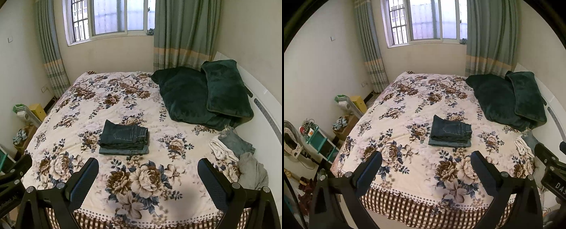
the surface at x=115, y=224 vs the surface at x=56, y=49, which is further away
the surface at x=56, y=49
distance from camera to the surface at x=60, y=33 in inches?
approx. 44.6 inches
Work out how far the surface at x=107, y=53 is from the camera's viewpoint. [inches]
approx. 53.3 inches
